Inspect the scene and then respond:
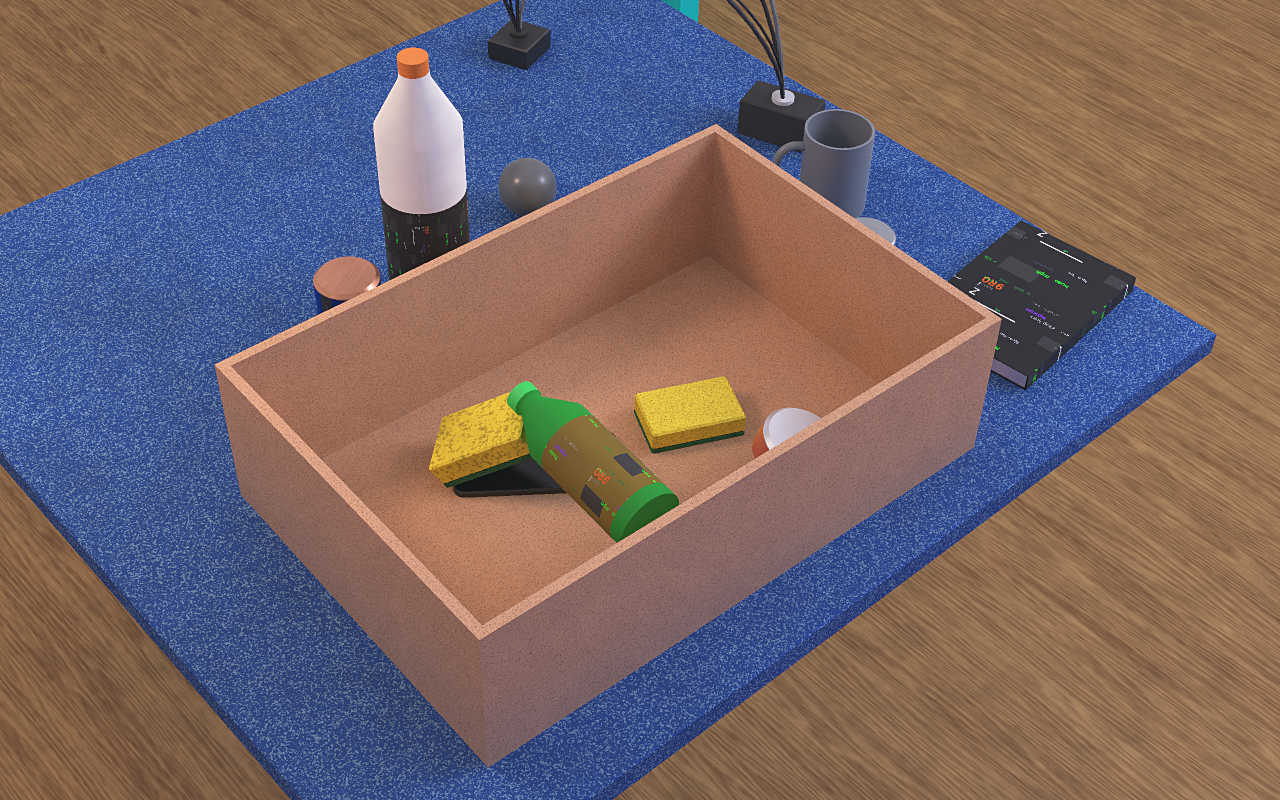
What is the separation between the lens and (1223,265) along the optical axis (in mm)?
3439

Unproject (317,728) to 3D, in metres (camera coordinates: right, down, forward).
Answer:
(-0.274, 0.279, 1.483)

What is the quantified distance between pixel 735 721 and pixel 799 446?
3.968ft

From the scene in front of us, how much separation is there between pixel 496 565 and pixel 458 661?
0.223 meters

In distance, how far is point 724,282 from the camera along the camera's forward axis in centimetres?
191.4

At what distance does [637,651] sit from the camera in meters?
1.517

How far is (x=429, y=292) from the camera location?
5.502 ft

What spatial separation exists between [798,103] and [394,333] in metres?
0.656

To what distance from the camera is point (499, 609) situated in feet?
5.171

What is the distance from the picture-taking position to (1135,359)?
6.039 feet

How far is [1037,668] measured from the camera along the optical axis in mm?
2712

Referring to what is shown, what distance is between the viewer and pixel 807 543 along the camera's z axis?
1.617m

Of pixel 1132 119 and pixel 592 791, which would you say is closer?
pixel 592 791

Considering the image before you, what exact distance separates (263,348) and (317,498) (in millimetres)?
165

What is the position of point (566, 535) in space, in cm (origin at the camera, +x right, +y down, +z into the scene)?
(-6.9, 12.8, 164.2)

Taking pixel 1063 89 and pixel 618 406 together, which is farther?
pixel 1063 89

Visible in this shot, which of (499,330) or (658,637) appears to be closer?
(658,637)
